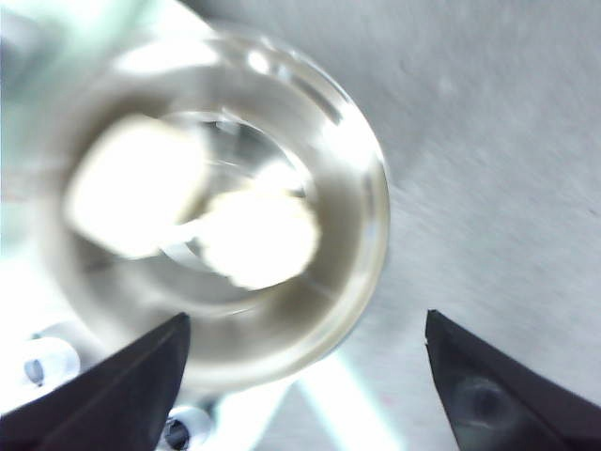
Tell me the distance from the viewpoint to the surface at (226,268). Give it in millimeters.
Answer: 215
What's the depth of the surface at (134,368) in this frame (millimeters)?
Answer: 90
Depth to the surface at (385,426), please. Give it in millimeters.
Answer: 361
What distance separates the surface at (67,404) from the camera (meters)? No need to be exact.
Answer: 0.08
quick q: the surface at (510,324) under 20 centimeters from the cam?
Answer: no
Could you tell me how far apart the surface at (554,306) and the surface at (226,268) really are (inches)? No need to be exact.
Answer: 13
